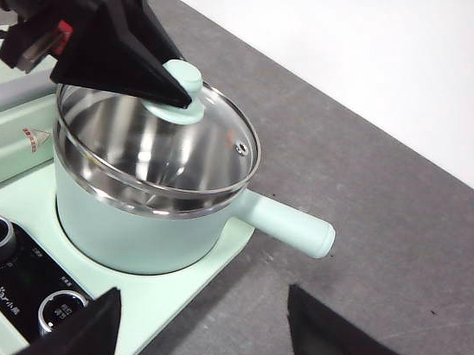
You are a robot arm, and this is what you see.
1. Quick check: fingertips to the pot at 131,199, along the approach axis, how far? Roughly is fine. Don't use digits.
thirteen centimetres
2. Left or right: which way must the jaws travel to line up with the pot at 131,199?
left
